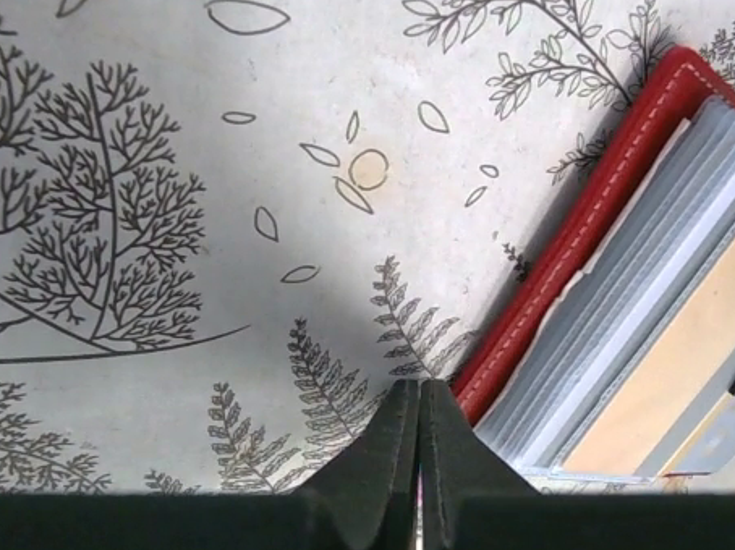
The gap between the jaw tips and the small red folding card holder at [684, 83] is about 82 mm.
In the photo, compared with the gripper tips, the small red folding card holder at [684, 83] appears higher.
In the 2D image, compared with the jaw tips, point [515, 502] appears lower.
